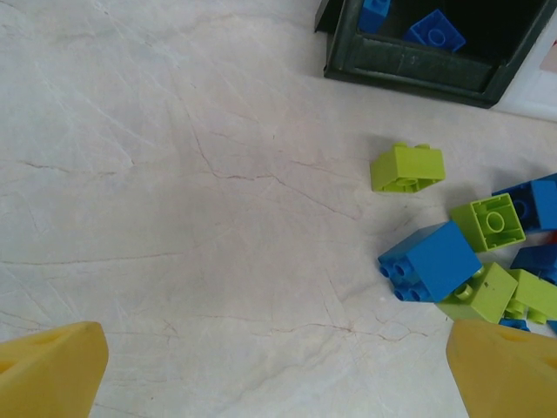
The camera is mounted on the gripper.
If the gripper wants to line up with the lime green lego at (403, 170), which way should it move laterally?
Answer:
Right.
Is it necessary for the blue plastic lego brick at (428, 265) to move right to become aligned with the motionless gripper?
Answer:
No.
